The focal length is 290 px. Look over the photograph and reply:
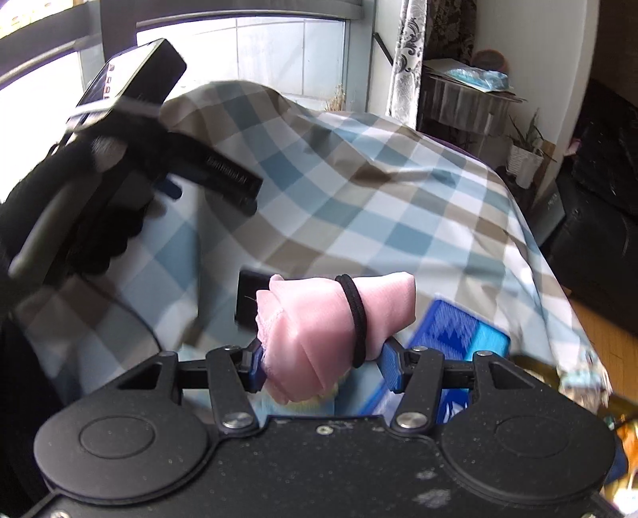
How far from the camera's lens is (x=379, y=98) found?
1.225m

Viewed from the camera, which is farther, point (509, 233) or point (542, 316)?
point (509, 233)

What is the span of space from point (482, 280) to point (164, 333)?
0.410 metres

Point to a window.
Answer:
(278, 51)

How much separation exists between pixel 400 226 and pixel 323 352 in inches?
14.93

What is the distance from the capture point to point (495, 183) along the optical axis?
59.2 centimetres

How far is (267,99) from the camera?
0.498 metres

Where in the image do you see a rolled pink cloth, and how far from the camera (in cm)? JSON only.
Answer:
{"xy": [315, 326], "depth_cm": 10.8}

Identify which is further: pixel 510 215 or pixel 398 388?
pixel 510 215

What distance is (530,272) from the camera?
1.279ft

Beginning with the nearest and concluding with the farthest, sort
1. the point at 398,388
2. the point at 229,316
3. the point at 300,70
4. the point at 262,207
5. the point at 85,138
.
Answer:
the point at 398,388 < the point at 85,138 < the point at 229,316 < the point at 262,207 < the point at 300,70

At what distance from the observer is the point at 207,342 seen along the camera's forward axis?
1.008ft

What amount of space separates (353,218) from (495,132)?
686 millimetres

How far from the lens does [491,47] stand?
2.556 feet

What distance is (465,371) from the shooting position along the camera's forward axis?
0.267ft

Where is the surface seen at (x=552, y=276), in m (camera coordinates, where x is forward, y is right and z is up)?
(0.456, 0.437, -0.026)

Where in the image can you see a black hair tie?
[357, 318]

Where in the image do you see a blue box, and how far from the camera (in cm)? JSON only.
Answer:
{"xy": [458, 335], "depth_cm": 25.3}

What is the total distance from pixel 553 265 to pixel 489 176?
50.1 centimetres

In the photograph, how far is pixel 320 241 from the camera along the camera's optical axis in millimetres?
427

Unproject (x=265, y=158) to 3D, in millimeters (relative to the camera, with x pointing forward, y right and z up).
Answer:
(468, -102, 173)
